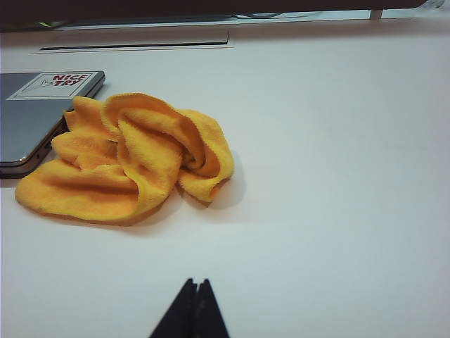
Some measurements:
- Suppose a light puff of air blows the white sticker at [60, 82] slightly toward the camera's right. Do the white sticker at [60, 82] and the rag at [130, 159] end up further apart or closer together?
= closer together
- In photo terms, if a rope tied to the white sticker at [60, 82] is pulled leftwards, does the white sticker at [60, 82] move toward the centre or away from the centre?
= away from the centre
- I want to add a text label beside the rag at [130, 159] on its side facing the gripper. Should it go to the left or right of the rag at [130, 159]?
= right
